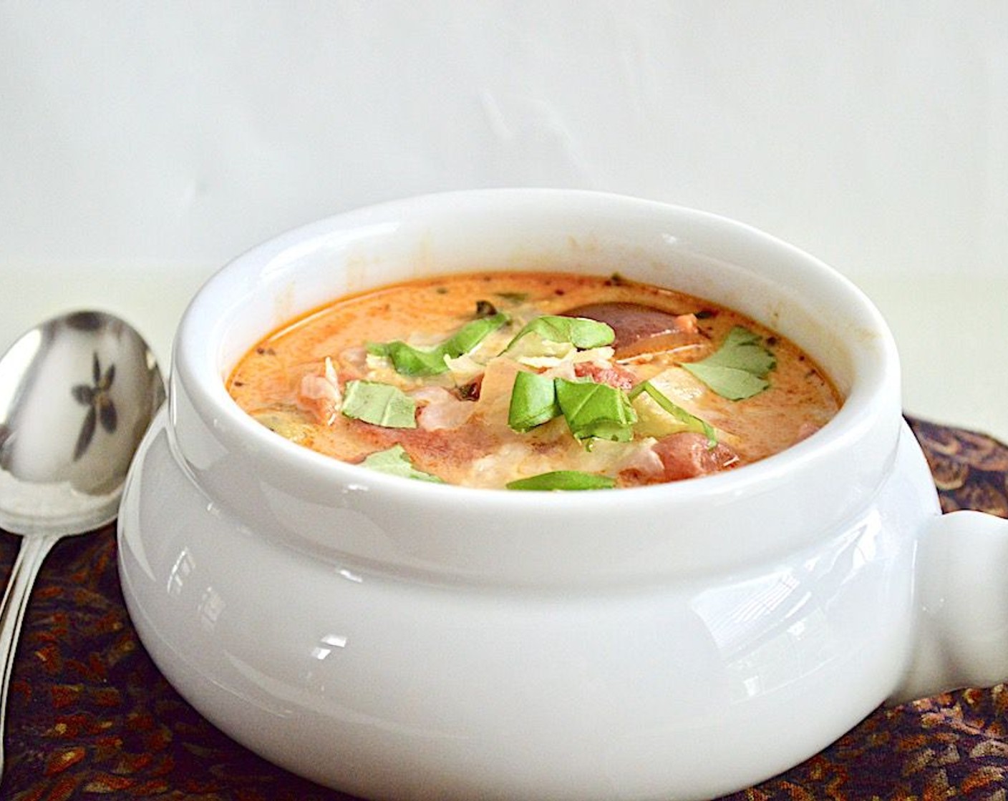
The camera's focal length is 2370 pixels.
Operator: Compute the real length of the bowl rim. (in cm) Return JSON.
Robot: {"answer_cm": 11.0}
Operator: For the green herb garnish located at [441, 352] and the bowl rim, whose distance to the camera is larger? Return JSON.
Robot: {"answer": "green herb garnish"}
